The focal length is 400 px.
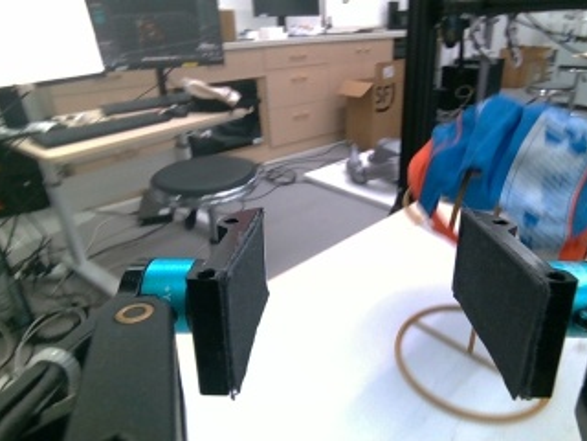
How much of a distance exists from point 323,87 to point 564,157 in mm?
3015

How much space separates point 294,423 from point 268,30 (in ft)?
9.926

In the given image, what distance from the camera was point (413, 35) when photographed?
1281 mm

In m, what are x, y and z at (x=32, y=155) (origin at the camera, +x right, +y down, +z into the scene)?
(-0.776, -0.194, 1.240)

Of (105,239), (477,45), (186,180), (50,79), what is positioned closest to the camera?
(186,180)

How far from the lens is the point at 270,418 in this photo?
37.0 cm

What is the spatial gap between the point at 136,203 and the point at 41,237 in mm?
536

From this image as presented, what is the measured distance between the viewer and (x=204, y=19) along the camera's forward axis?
1768mm

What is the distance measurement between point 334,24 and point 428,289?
3.365 meters

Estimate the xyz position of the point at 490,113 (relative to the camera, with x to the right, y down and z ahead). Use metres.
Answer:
(0.146, -0.080, 0.284)

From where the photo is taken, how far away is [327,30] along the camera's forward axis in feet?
10.778

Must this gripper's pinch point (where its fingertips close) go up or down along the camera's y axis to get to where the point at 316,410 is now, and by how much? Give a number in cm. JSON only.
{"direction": "down", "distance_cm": 17.1}

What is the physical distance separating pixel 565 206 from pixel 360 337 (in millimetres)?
271

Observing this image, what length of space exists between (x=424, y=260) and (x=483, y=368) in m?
0.208

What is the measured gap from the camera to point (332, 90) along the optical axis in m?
3.153

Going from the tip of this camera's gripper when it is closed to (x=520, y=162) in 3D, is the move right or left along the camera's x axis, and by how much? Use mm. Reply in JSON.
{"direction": "right", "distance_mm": 135}

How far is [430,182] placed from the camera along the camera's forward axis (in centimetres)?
29.2

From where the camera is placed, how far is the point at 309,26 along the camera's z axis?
322.6cm

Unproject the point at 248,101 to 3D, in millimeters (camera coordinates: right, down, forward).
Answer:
(-306, -823, 2798)

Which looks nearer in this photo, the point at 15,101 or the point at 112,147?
the point at 112,147

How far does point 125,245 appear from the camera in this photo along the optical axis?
1.994 m

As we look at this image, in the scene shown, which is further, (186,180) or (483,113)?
(186,180)

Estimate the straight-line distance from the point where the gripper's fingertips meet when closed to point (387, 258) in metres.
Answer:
0.501

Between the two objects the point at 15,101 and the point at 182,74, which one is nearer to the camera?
the point at 15,101

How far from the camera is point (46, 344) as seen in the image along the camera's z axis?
1.400m

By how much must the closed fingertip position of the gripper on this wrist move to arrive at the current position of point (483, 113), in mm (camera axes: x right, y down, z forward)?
(124, -88, 174)

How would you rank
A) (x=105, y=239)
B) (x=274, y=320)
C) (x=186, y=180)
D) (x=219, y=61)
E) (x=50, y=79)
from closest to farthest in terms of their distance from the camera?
(x=274, y=320)
(x=186, y=180)
(x=50, y=79)
(x=219, y=61)
(x=105, y=239)
